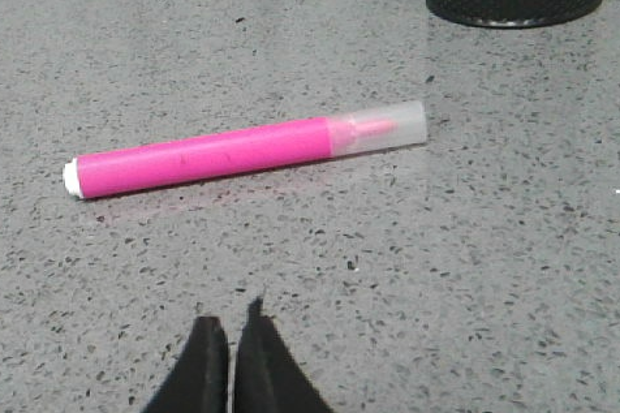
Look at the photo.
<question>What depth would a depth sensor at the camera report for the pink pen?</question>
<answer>22.9 centimetres</answer>
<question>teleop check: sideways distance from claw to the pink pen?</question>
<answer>0.2 centimetres to the right</answer>
